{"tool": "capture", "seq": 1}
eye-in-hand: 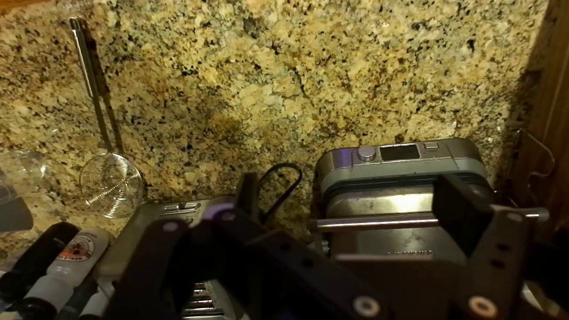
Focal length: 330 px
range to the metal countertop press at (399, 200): 54.6 cm.
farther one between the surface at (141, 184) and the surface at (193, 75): The surface at (141, 184).
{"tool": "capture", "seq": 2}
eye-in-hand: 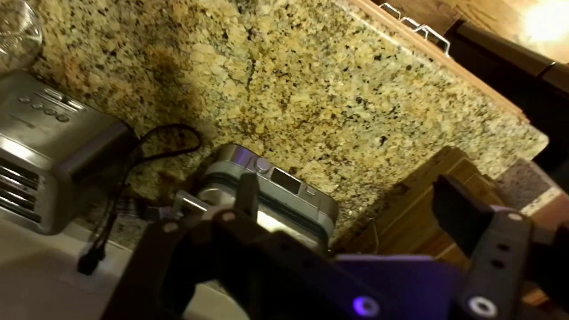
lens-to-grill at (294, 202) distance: 65.1 cm.
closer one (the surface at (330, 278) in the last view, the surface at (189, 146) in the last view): The surface at (330, 278) in the last view.
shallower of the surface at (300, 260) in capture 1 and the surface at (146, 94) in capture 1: The surface at (300, 260) in capture 1.
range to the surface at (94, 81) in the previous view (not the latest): 60.0 cm.
